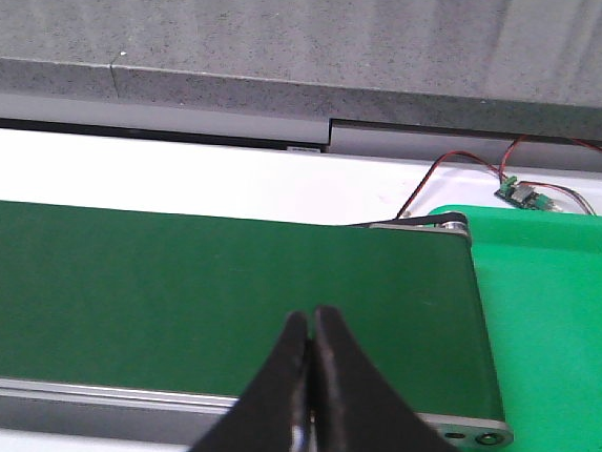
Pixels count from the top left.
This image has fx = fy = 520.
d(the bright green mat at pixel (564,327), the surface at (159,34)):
50.5 cm
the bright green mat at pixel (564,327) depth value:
42.3 cm
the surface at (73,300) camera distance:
35.0 cm
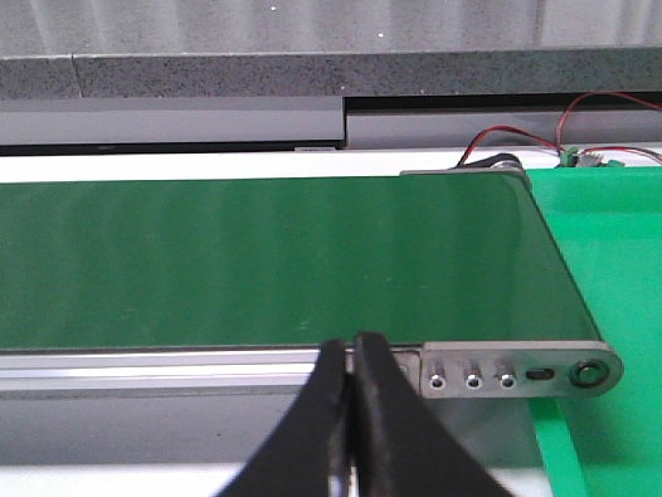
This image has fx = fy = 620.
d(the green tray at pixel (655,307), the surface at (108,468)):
31.1 cm
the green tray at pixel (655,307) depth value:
36.7 cm
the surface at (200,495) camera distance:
29.0 cm
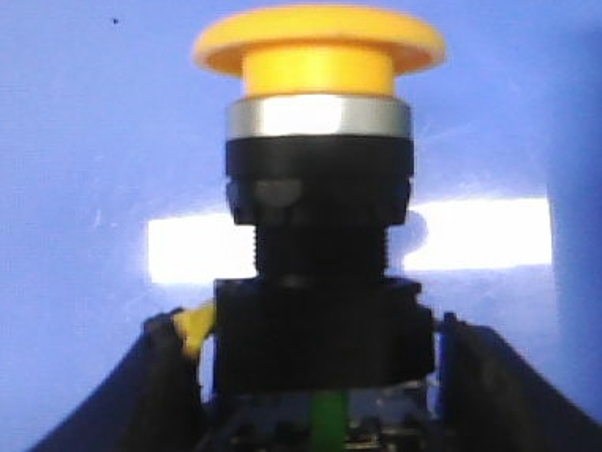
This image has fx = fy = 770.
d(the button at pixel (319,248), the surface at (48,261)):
11.8 cm
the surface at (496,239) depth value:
19.6 cm
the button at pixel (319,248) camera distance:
11.2 cm
